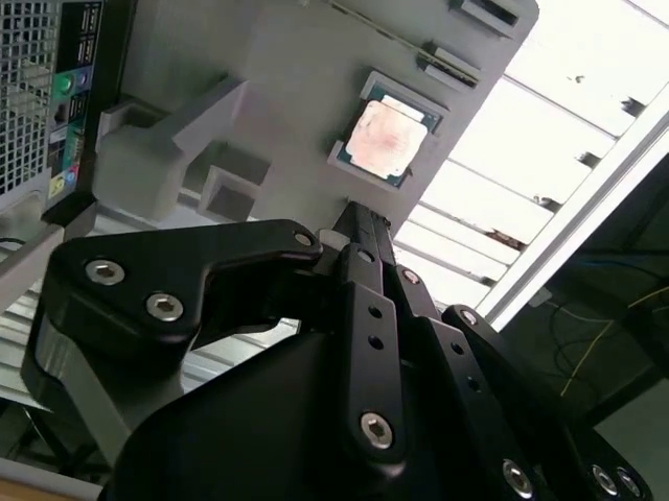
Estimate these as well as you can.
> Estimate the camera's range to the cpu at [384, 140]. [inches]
10.5 inches.
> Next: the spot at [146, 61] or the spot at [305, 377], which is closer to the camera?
The nearer one is the spot at [305, 377].
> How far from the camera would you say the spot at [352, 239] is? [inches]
Close to 5.7 inches.
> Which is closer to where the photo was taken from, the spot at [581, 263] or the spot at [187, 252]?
The spot at [187, 252] sits closer.
